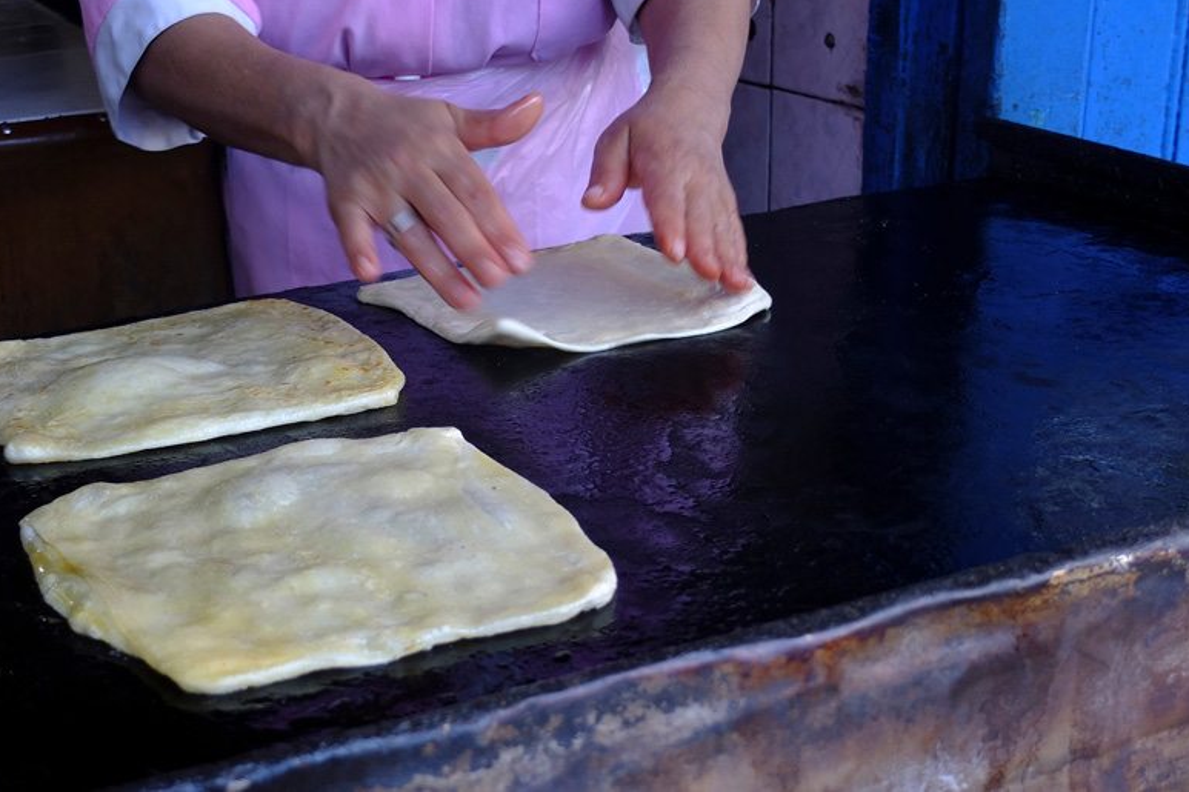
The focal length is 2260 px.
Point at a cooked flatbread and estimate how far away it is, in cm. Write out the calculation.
Pixel: (311, 559)
Edges: (34, 572), (592, 545)
Size in the image = sqrt((592 - 34)^2 + (572 - 545)^2) = 559 px
Actual size ≈ 28.0 cm
Distance from the camera = focal length * actual size / size in the image = 2260 * 28.0 / 559 = 113.2 cm
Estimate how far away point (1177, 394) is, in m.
1.281
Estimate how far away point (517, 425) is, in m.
1.287
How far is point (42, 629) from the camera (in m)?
1.091
